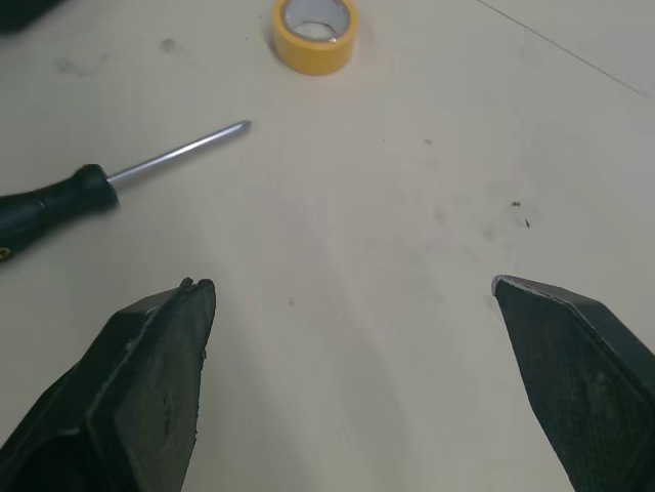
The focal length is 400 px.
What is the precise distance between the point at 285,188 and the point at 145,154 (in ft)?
0.225

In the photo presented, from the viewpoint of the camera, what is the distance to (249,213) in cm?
18.8

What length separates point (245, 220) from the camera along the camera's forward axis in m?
0.186

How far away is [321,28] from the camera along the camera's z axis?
0.222 metres

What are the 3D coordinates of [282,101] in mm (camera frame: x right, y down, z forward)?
(-22, -75, 209)

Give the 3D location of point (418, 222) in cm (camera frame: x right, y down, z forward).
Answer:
(4.5, -1.1, 19.6)

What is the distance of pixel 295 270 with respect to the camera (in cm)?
18.2

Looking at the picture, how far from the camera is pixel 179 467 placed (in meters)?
0.072

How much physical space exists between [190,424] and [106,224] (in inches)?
5.15

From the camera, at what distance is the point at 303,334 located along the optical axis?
17.3cm

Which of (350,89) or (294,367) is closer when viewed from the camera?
(294,367)

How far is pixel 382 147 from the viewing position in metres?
0.206

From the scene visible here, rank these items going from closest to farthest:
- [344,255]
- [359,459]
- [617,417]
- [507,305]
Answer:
1. [617,417]
2. [507,305]
3. [359,459]
4. [344,255]

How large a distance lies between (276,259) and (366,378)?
0.065m

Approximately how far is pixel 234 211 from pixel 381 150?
0.080 m

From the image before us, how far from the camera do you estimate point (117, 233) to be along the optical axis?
17.9cm

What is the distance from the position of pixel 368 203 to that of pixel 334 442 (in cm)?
10.7

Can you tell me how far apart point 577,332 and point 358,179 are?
0.143m

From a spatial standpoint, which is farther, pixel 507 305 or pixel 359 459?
pixel 359 459

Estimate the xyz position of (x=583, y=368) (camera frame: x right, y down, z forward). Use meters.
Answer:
(0.043, 0.021, 0.066)

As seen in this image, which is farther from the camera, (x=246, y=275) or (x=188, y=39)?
(x=188, y=39)

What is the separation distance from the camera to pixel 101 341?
64mm

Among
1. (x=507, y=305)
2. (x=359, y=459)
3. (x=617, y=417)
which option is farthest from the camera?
(x=359, y=459)
